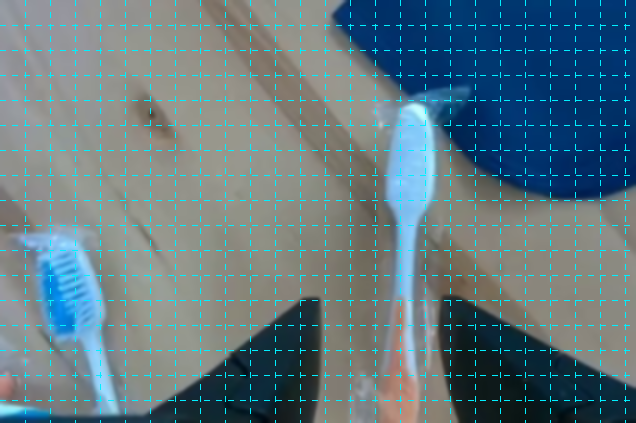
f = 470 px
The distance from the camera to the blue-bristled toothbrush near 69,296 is 6 inches.
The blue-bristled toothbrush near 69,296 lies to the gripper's left.
